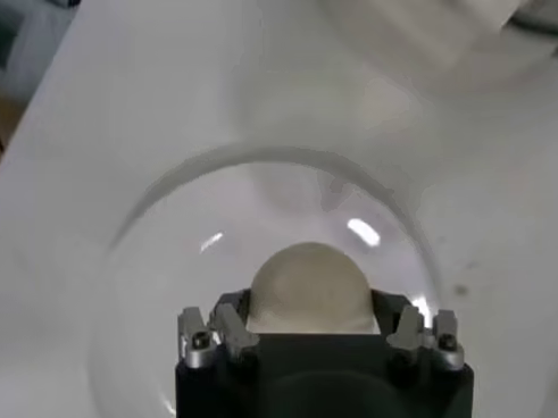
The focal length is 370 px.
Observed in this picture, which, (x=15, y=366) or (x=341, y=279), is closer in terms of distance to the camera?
(x=341, y=279)

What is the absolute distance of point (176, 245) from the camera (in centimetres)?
33.3

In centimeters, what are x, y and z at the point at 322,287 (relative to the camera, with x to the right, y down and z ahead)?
(2.6, 4.7, 22.3)

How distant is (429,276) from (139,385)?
288mm

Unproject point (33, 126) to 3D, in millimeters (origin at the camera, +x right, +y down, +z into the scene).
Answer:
(-210, -71, 326)

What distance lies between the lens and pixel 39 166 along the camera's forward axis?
327 millimetres

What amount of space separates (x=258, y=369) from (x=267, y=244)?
8.18 inches

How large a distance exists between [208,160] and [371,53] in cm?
19.1

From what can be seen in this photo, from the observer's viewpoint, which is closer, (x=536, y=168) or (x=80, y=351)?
(x=80, y=351)

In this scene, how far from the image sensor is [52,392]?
1.084ft

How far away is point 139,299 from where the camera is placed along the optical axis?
1.095 feet

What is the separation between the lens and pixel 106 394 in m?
0.332

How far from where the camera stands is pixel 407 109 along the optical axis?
371mm

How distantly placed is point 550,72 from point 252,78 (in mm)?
326

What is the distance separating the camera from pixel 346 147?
0.363 meters

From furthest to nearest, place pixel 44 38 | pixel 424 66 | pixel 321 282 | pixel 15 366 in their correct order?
pixel 44 38
pixel 424 66
pixel 15 366
pixel 321 282

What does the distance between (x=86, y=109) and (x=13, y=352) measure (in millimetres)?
219

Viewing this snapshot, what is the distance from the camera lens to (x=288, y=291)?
0.225 metres

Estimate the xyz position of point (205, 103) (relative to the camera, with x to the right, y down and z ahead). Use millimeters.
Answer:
(-67, -96, 345)

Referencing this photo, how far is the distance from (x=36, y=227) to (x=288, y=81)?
259 mm

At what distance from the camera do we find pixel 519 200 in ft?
1.281

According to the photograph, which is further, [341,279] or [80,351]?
[80,351]

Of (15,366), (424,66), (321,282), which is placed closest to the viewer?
(321,282)
